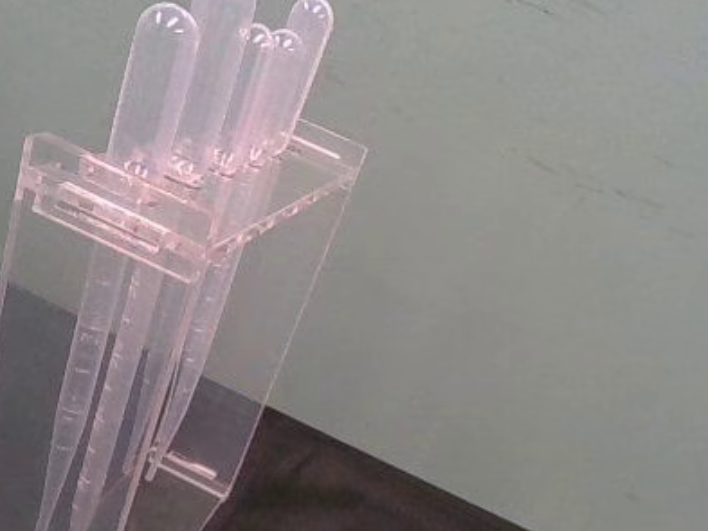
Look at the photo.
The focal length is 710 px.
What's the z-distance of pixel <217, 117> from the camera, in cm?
17.4 centimetres
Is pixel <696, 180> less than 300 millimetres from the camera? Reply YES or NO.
NO
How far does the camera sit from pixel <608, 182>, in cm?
69.6 centimetres
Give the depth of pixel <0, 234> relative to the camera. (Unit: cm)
87.7 centimetres
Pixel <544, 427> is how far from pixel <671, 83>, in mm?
373 millimetres
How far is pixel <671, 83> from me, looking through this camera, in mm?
660 millimetres
